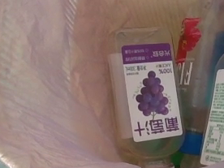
1. Work out how far the grape-label bottle at (151, 94) is from the camera's viewpoint. In cm, please. Leave out the unit.
31.2
2. What's the distance to the spot at (187, 78) from the camera position in cm? Leave out the unit.
32.6
3. Looking at this photo, what's the depth of the spot at (199, 98) in cm? Leave out the unit.
31.8
